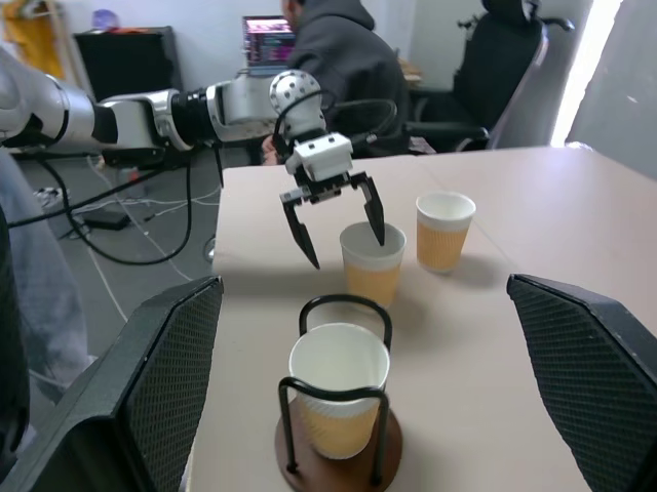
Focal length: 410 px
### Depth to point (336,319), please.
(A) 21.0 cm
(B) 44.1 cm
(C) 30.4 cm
(B) 44.1 cm

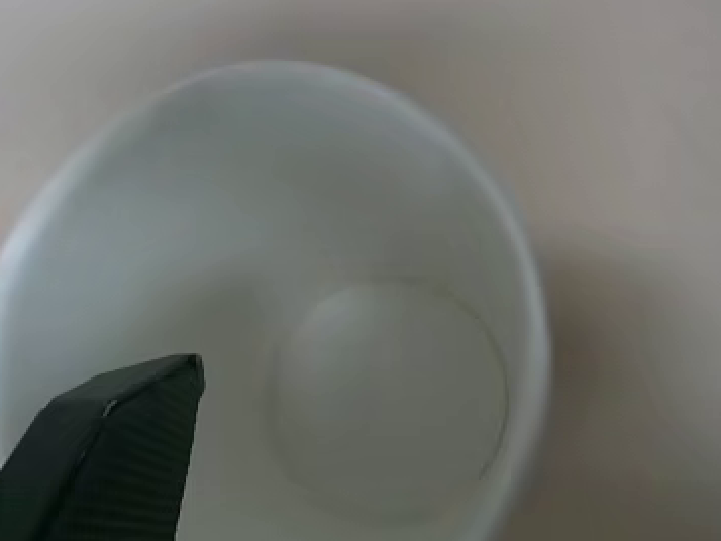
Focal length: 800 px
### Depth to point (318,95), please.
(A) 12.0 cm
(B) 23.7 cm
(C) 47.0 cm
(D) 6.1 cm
(A) 12.0 cm

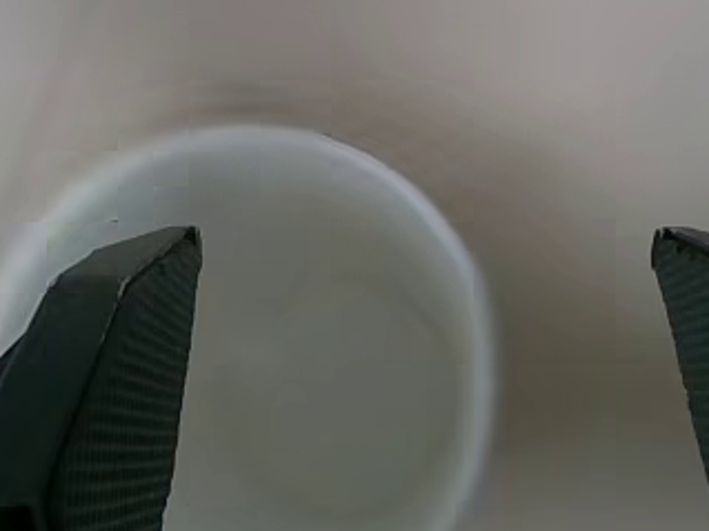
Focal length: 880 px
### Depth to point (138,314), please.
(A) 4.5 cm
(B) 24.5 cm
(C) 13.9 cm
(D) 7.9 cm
(D) 7.9 cm

